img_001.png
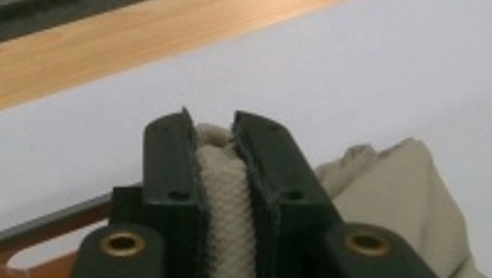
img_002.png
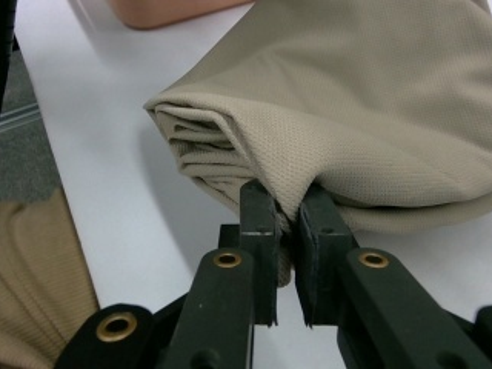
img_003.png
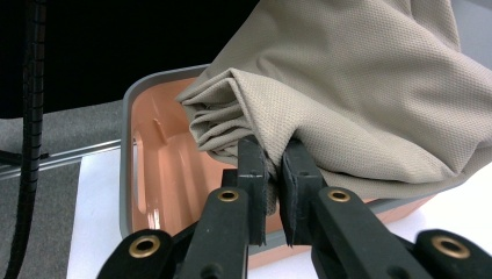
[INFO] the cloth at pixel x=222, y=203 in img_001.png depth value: 93 mm
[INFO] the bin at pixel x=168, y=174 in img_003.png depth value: 277 mm
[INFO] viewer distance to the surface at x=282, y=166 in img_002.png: 94 mm
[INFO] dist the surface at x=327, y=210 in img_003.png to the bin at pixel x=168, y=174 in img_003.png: 239 mm
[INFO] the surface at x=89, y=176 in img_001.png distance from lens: 343 mm
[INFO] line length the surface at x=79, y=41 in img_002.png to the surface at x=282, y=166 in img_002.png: 272 mm
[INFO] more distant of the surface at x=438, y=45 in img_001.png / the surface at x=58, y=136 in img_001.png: The surface at x=438, y=45 in img_001.png
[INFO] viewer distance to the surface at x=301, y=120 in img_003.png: 99 mm
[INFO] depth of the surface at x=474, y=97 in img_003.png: 107 mm
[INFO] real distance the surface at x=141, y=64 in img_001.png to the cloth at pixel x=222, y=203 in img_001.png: 362 mm
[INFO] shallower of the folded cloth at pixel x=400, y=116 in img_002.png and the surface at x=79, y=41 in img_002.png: The folded cloth at pixel x=400, y=116 in img_002.png
